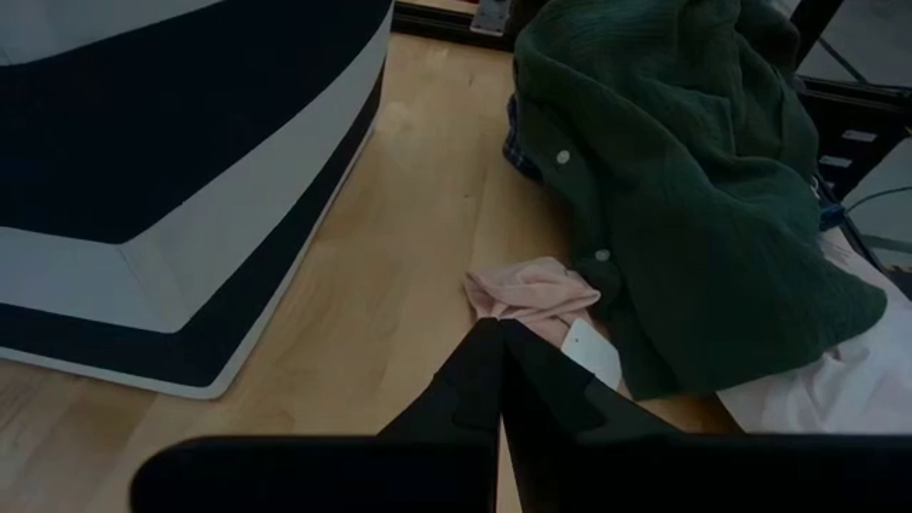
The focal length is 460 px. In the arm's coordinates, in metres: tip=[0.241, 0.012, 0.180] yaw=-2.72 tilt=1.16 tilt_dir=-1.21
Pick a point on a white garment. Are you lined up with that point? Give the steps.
White garment: at (844, 394)
Spot straight below the gripper: below the image
Offset right in the image ≈ 0.200 m
Offset up in the image ≈ 0.054 m
Image right, in the arm's axes = (cos(yaw), sin(yaw)) = (cos(-2.72), sin(-2.72)) = (-0.912, -0.409)
Image up, in the arm's axes = (-sin(yaw), cos(yaw)) = (0.409, -0.912)
Move = offset right × image right + offset up × image up = 0.200 × (-0.912, -0.409) + 0.054 × (0.409, -0.912) = (-0.160, -0.131) m
Goal = tip + move = (0.241, 0.012) + (-0.160, -0.131) = (0.081, -0.119) m
Distance to move = √((-0.160)² + (-0.131)²) = 0.207 m
Lined up (within 0.02 m)? 0.207 ≥ 0.02, so no
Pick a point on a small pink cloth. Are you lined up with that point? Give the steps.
Small pink cloth: at (533, 292)
Spot straight below the gripper: below the image
Offset right in the image ≈ 0.062 m
Offset up in the image ≈ 0.152 m
Image right, in the arm's axes = (cos(yaw), sin(yaw)) = (cos(-2.72), sin(-2.72)) = (-0.912, -0.409)
Image up, in the arm's axes = (-sin(yaw), cos(yaw)) = (0.409, -0.912)
Move = offset right × image right + offset up × image up = 0.062 × (-0.912, -0.409) + 0.152 × (0.409, -0.912) = (0.006, -0.164) m
Goal = tip + move = (0.241, 0.012) + (0.006, -0.164) = (0.247, -0.152) m
Distance to move = √(0.006² + (-0.164)²) = 0.164 m
Lined up (within 0.02 m)? 0.164 ≥ 0.02, so no
